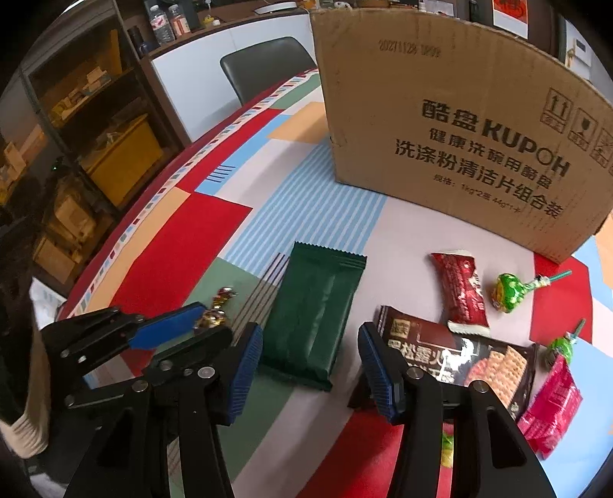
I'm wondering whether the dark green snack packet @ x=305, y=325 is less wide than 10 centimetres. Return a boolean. True
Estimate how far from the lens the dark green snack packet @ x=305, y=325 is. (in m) 0.133 metres.
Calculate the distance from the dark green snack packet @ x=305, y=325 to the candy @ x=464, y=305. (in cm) Best guess: 9.5 centimetres.
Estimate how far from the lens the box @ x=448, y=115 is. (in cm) It's about 9.7 centimetres away.
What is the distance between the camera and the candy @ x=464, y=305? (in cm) It's roughly 11.5 centimetres from the lens.
